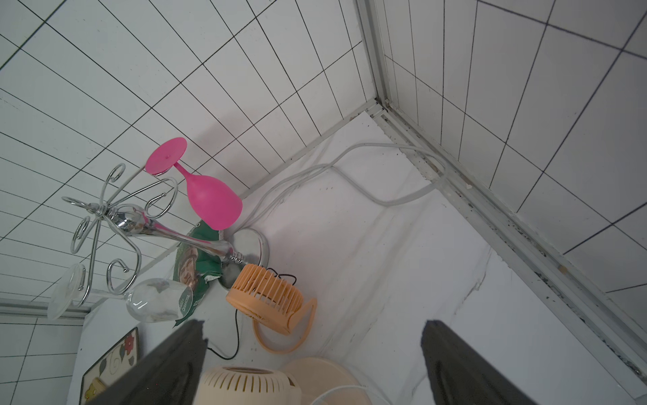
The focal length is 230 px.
(1) Estimate how far from the lens the spot at pixel (226, 204) is.
A. 17.0in B. 10.1in
Solution: A. 17.0in
(2) which one closer to camera, the spot at pixel (496, 233) or the spot at pixel (199, 92)?
A. the spot at pixel (496, 233) B. the spot at pixel (199, 92)
Solution: A. the spot at pixel (496, 233)
(3) Quick one: the spot at pixel (470, 215) nearer the lens than the spot at pixel (344, 217)?
A. Yes B. No
Solution: A. Yes
